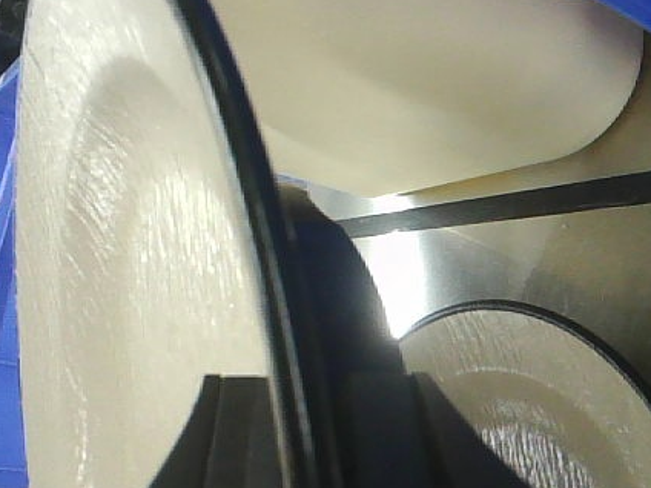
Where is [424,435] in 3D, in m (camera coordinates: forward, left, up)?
(0.095, -0.012, -0.024)

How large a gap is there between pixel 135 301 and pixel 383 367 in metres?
0.13

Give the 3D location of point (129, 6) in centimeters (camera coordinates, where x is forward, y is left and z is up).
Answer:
(16.5, 4.3, 5.2)

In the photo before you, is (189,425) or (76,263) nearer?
(189,425)

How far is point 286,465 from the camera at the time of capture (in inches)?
3.33

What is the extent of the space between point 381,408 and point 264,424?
15 mm

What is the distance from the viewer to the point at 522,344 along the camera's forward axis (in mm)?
337

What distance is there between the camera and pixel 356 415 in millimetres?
94

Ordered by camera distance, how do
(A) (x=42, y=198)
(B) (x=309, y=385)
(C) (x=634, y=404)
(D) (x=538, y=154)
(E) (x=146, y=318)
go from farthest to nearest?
(D) (x=538, y=154) > (C) (x=634, y=404) > (A) (x=42, y=198) > (E) (x=146, y=318) > (B) (x=309, y=385)

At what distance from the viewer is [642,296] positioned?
332 mm

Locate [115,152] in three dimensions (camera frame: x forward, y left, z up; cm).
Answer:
(20.7, 5.7, 2.5)

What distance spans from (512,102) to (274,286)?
262mm

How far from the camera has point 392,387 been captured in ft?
0.33

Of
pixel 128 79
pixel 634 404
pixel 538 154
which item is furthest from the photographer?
pixel 538 154

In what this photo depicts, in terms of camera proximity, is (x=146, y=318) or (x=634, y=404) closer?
(x=146, y=318)

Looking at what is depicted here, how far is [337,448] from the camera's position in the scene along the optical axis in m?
0.09

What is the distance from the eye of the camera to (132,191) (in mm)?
207

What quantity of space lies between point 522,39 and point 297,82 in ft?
0.30

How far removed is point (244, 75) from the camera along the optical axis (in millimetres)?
302

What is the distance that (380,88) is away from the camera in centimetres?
31.0

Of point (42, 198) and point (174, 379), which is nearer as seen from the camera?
point (174, 379)
